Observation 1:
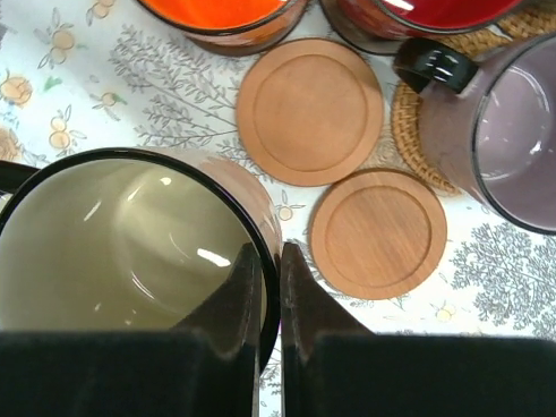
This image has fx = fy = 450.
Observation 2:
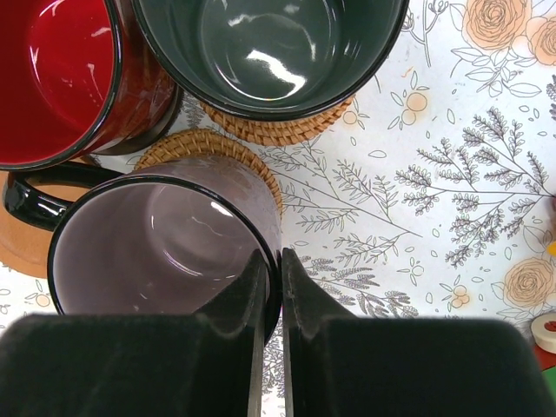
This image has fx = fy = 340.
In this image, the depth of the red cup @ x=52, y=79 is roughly 18.4 centimeters.
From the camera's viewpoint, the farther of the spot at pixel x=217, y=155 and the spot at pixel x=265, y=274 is the spot at pixel x=217, y=155.
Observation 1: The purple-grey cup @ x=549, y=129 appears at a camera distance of 26.0 centimeters.
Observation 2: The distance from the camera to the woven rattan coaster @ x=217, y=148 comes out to 20.7 centimeters.
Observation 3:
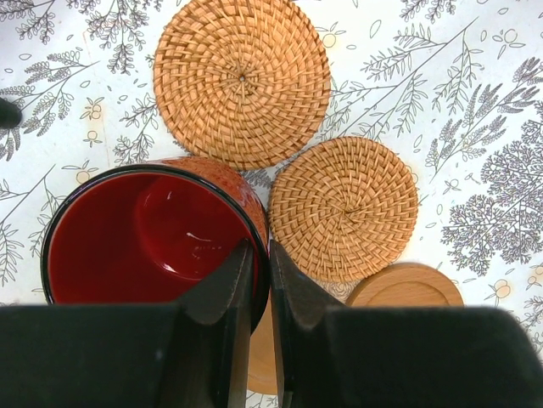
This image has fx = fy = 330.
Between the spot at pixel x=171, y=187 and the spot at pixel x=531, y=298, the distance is 27.0 centimeters.
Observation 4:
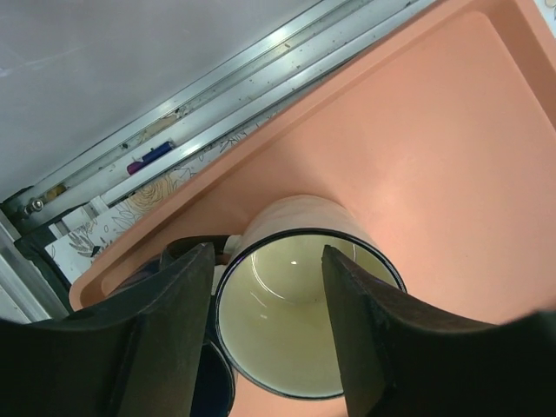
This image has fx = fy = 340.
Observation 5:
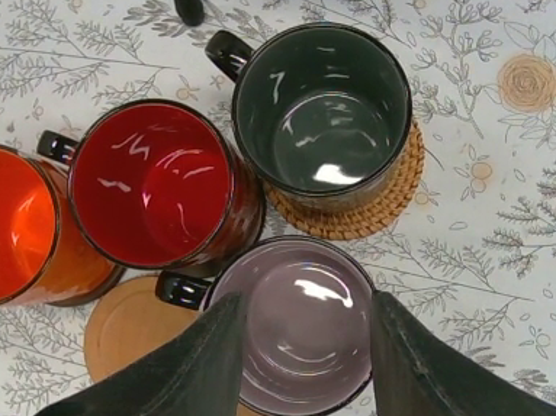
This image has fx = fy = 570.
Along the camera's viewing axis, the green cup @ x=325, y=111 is 36.8 centimeters out.
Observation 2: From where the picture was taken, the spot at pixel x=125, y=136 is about 15.8 centimeters away.
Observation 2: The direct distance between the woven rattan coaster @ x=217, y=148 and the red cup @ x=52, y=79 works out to 9.5 centimeters.
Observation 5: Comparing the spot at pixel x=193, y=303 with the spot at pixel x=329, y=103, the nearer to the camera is the spot at pixel x=193, y=303.
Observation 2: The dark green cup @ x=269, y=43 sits 19.1 centimeters from the camera.
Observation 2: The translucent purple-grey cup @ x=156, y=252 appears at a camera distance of 18.0 centimeters.
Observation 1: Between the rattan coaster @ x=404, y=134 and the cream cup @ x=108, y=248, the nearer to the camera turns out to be the cream cup.
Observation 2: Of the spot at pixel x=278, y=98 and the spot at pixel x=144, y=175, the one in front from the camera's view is the spot at pixel x=144, y=175.
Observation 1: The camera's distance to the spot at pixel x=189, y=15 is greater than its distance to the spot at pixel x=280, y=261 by 11.9 centimeters.
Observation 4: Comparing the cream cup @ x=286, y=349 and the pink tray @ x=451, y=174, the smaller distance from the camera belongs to the cream cup.
